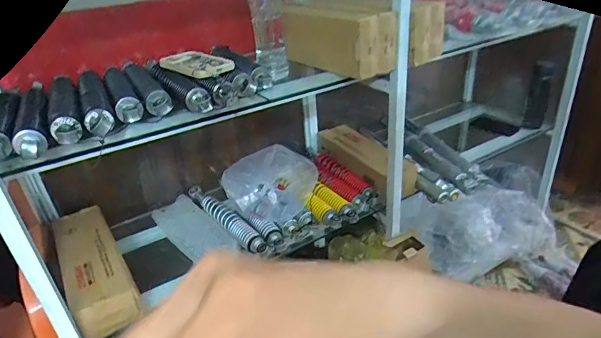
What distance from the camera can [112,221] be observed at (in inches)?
40.48

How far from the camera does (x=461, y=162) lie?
3.766 ft

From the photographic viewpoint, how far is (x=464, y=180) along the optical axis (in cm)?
101.8

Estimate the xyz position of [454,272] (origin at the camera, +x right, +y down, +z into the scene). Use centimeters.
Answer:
(50.7, 34.1, 131.1)

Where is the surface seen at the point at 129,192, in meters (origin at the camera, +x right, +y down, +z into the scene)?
(-0.446, 0.062, 1.038)

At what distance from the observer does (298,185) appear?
1.02 m

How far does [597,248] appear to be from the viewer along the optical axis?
0.81 metres

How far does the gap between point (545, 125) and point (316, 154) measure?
0.73m

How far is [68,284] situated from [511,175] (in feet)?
4.35

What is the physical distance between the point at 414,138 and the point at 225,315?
1088 mm

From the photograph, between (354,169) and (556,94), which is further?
(556,94)

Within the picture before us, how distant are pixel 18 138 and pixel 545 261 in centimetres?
152.1

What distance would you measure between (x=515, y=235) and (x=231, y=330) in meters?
1.39

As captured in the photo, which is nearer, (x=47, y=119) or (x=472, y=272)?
(x=47, y=119)

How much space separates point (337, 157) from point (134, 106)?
64.7 cm

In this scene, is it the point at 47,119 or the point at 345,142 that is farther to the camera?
the point at 345,142

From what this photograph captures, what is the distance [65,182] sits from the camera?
0.95m

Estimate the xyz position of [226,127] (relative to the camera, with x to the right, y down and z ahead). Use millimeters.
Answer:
(-206, -115, 1116)

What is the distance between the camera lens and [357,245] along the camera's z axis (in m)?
1.31

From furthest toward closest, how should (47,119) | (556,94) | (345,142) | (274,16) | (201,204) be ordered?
(556,94) > (345,142) > (201,204) > (274,16) > (47,119)

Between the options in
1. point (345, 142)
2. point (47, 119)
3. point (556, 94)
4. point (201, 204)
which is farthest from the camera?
point (556, 94)

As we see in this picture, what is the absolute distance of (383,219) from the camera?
1014 millimetres

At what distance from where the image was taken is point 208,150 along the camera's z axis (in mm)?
1146
